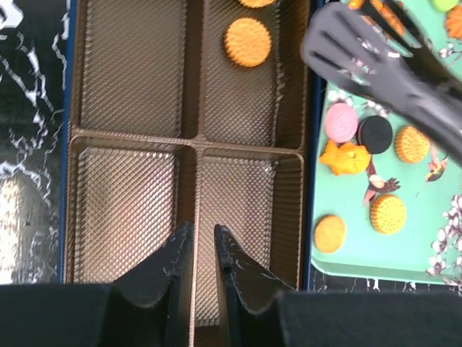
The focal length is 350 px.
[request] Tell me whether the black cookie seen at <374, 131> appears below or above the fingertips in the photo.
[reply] Above.
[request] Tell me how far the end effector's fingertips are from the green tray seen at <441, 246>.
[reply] 449 millimetres.
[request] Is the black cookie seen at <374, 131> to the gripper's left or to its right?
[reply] Right.
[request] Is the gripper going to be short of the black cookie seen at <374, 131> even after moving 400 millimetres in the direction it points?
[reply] No.
